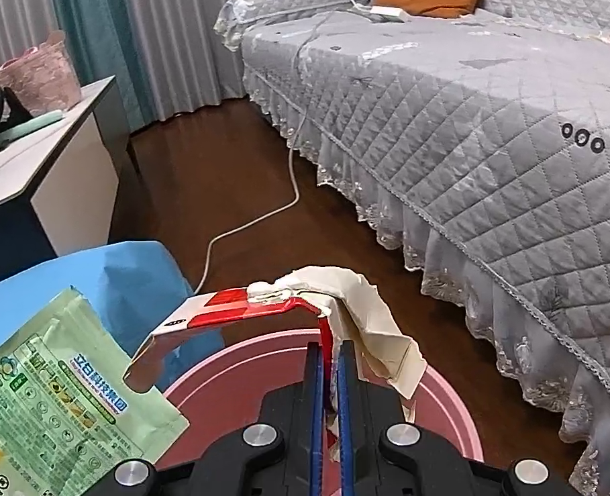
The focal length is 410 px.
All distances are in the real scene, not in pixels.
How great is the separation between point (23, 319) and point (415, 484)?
44.3 cm

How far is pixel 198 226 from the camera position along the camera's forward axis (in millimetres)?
1124

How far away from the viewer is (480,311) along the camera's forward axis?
1.734ft

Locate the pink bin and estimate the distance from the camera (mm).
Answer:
[220, 386], 334 mm

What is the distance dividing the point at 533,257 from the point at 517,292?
6.3cm

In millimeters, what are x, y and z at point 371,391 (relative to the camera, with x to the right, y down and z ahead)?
(16, 34, 94)

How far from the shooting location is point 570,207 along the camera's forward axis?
0.322m

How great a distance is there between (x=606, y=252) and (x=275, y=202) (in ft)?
3.065

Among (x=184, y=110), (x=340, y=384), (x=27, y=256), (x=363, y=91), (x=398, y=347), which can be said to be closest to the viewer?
(x=340, y=384)

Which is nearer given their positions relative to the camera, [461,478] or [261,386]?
[461,478]

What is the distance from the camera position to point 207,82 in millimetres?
2144

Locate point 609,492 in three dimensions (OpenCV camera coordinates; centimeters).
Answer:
(33.2, 27.1, 30.0)

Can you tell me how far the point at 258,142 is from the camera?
5.216 ft

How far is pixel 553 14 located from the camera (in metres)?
0.832

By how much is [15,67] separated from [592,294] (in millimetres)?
1179

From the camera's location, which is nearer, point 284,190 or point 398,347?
point 398,347

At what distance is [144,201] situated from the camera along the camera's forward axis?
1.332 metres

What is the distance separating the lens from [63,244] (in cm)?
51.1

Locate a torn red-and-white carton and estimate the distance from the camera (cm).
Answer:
[260, 306], 11.7 cm
